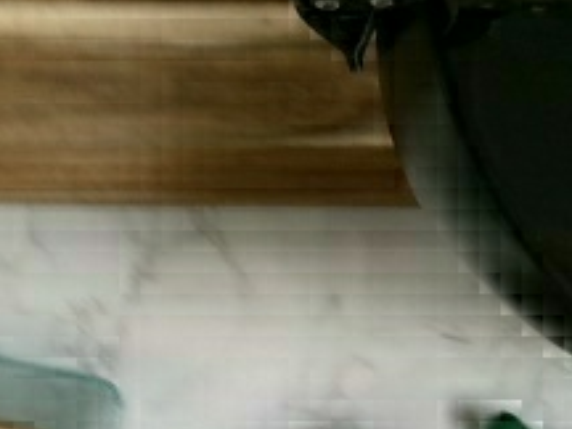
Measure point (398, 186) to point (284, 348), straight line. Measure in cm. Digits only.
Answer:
8.6
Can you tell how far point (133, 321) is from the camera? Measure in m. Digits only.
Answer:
0.353
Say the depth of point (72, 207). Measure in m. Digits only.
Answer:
0.354
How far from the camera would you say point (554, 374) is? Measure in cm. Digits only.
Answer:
36.8
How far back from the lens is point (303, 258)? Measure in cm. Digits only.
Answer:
36.2
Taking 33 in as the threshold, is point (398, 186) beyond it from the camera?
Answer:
no
